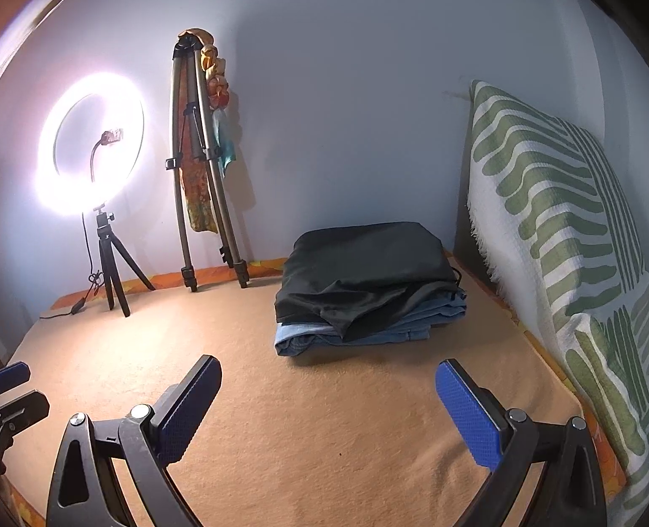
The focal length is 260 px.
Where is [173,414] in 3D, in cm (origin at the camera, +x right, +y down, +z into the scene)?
(-4.9, 4.7, 6.3)

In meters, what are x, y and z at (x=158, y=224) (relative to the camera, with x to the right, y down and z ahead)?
(-0.365, -0.091, 0.491)

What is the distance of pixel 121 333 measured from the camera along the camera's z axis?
371 millimetres

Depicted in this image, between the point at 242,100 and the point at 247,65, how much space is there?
0.237ft

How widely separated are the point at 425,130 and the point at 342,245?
0.311 metres

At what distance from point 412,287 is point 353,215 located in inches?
11.08

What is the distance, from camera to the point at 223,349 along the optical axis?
1.115ft

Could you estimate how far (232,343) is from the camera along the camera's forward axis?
1.141ft

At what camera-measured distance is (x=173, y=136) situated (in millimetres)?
346

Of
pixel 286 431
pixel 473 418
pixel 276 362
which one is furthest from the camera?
pixel 276 362

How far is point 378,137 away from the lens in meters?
0.472

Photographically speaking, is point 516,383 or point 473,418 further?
point 516,383

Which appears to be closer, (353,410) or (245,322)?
(353,410)

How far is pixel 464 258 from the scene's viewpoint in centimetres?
54.6

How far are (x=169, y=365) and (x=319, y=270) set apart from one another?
0.268 meters

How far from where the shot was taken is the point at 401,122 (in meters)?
0.459

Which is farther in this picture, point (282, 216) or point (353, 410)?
point (282, 216)

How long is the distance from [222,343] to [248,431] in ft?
0.505

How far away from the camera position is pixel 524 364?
0.283m

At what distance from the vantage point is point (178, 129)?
0.346m

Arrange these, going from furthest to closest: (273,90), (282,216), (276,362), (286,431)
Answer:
(282,216) → (273,90) → (276,362) → (286,431)

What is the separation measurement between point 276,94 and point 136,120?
11.20 inches

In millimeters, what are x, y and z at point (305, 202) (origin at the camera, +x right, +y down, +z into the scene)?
(-39, -124, 522)
